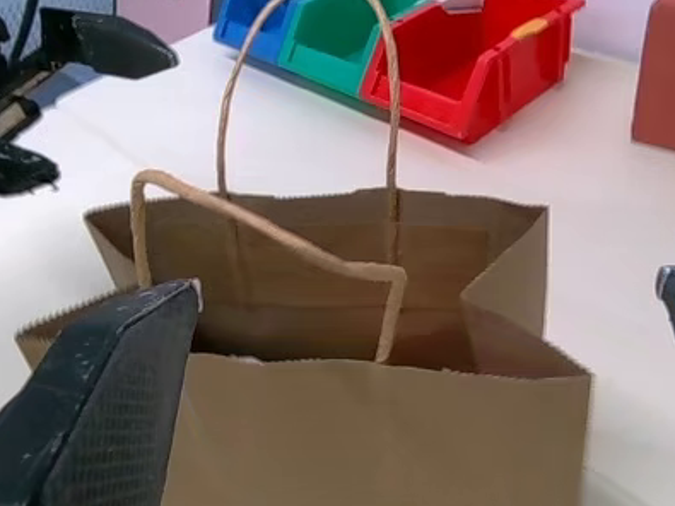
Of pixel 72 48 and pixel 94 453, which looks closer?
pixel 94 453

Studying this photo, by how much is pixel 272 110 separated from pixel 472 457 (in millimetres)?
476

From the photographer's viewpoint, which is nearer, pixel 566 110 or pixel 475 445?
pixel 475 445

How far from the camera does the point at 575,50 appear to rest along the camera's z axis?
0.655m

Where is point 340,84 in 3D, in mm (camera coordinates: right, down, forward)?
(3, -156, 619)

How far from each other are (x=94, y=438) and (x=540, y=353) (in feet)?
0.552

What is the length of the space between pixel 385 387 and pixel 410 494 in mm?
55

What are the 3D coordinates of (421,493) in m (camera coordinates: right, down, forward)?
(0.030, 0.085, 0.242)

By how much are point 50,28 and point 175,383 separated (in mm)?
265

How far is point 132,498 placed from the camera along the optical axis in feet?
0.255

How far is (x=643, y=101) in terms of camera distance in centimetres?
51.9

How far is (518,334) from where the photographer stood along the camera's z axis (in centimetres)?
21.4

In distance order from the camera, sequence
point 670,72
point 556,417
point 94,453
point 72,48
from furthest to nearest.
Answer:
point 670,72, point 72,48, point 556,417, point 94,453

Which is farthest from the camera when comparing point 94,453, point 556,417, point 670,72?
point 670,72

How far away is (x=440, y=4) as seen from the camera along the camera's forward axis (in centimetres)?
58.8

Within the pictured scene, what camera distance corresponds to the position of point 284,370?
216mm

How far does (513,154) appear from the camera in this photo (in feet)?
1.805

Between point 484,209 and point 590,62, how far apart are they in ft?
1.541

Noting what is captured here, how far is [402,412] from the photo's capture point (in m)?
0.219

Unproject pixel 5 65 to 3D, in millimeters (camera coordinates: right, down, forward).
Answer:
(-146, -83, 298)

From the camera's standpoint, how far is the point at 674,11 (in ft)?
1.541

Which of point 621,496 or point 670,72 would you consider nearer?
point 621,496
